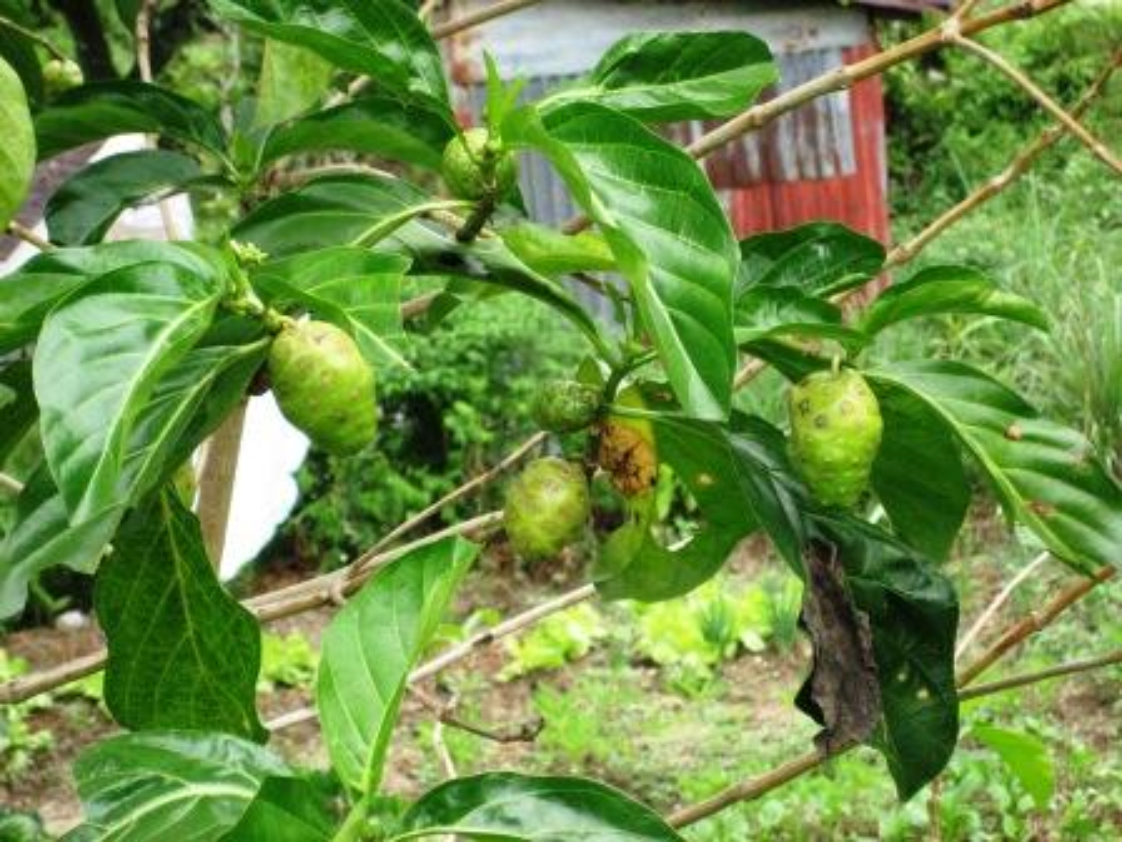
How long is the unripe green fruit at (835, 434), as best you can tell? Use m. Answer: Approximately 0.06 m
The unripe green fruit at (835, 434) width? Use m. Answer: Approximately 0.04 m
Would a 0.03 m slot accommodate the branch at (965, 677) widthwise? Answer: Yes
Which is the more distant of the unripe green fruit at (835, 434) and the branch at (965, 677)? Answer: The branch
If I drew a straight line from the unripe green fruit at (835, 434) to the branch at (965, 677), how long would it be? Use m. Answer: Approximately 0.45 m
